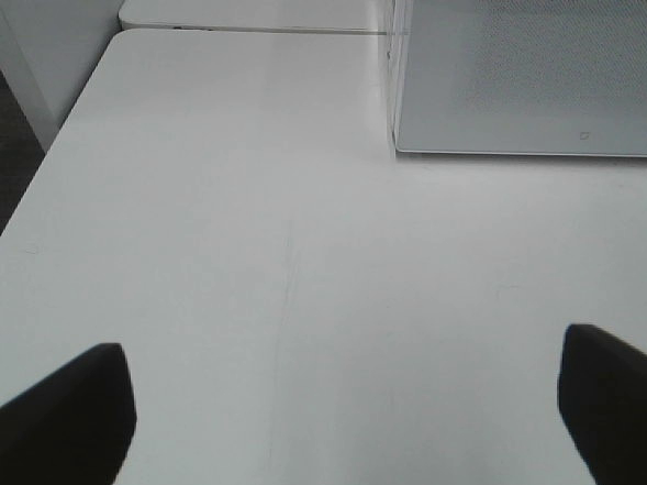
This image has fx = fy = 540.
[INFO] the white microwave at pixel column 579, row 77 distance along gripper axis: 384 millimetres
[INFO] Fingers up or down in cam image for the white microwave: Up
